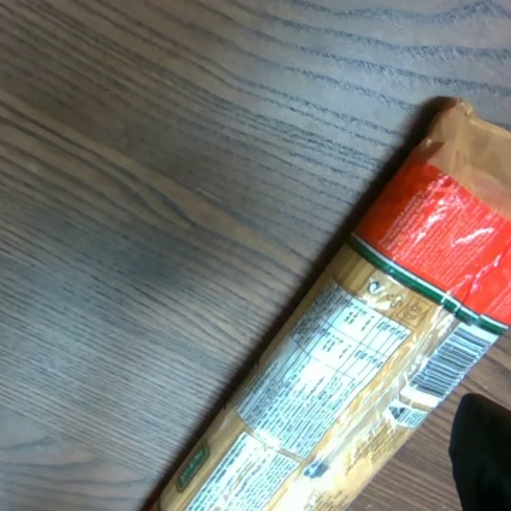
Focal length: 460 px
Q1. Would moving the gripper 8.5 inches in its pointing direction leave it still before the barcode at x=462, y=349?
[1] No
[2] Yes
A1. 1

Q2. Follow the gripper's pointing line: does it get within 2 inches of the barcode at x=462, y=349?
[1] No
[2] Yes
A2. 1

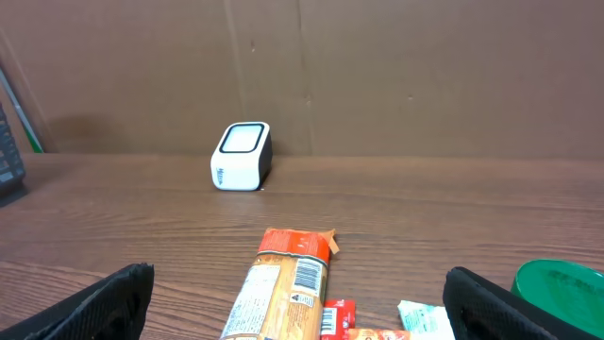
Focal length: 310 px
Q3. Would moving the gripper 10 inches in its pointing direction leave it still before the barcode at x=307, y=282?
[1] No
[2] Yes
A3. 1

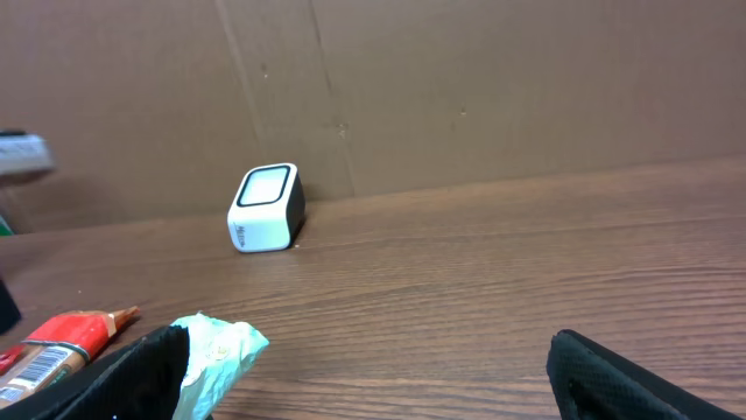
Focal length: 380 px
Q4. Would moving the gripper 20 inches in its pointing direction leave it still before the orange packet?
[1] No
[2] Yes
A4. 1

